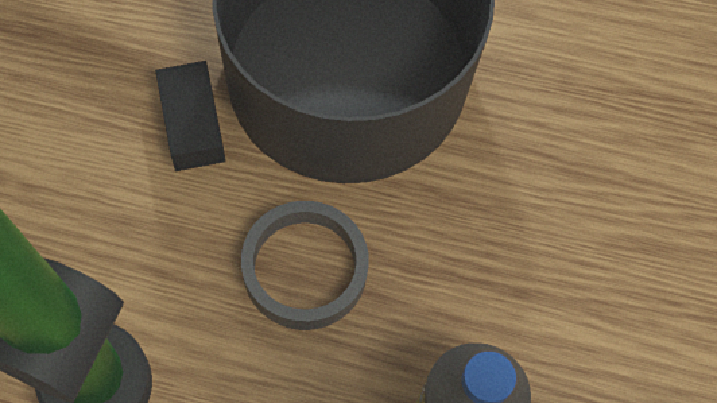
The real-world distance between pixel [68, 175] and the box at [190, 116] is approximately 0.110 m.
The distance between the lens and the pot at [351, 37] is 0.895 m.
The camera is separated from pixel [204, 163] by 0.846 m.
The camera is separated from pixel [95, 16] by 0.898 m.
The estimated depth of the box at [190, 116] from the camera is 0.832 m.
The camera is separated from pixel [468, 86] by 0.814 m.
